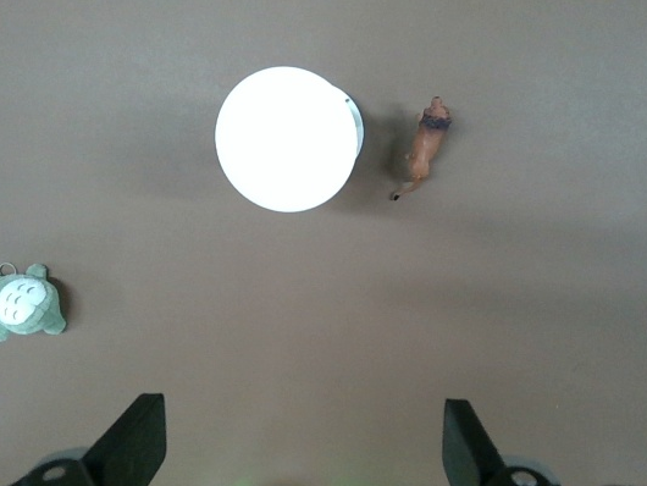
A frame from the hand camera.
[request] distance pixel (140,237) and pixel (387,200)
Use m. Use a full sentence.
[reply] distance from pixel (140,237) to pixel (387,200) is roughly 0.335 m
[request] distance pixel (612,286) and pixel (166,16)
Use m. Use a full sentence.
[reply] distance from pixel (612,286) to pixel (166,16) is roughly 0.672 m
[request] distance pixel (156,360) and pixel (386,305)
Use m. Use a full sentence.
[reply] distance from pixel (156,360) to pixel (386,305) is roughly 0.339 m
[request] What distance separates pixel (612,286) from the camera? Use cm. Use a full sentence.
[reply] The range from the camera to pixel (612,286) is 62.4 cm.
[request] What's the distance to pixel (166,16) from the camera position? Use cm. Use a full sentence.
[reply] Pixel (166,16) is at a depth of 58.1 cm.
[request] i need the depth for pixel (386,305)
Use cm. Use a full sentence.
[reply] Looking through the camera, pixel (386,305) is about 64.7 cm away.
